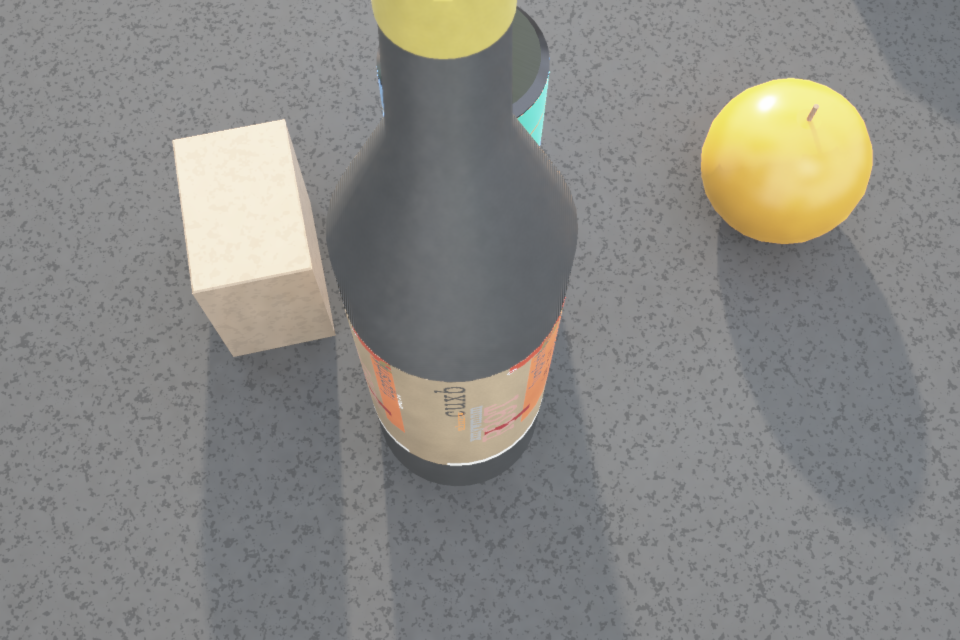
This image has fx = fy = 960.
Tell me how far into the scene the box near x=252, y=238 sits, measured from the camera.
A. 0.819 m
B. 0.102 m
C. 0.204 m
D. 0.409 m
D
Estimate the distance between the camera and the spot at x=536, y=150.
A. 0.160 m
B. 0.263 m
B
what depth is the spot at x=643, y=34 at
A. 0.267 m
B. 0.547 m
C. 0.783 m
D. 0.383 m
B
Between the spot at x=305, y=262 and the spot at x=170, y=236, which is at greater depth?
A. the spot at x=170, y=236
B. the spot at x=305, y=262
A
